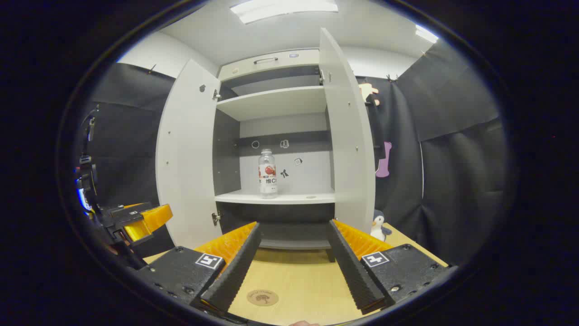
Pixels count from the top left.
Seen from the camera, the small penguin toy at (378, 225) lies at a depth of 43.2 cm.
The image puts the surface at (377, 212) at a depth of 46.3 cm.
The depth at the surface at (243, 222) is 76.0 cm.
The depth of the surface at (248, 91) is 65.1 cm.
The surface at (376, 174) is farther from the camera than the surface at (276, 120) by 13.2 cm.
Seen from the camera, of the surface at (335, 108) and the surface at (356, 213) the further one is the surface at (335, 108).
